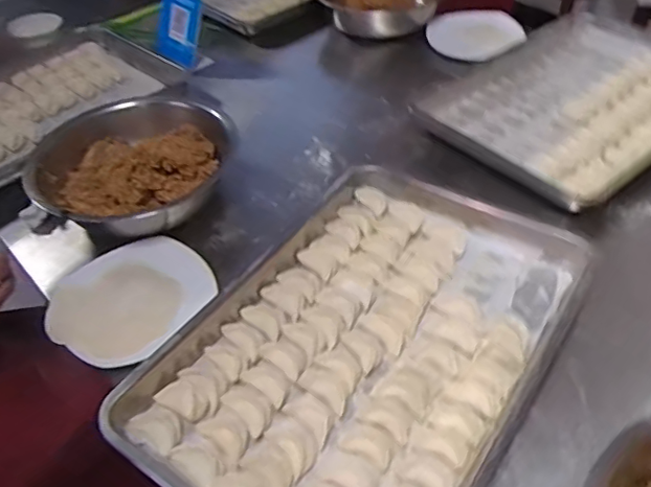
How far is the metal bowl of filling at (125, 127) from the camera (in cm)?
89.9
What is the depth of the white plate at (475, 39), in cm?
117.5
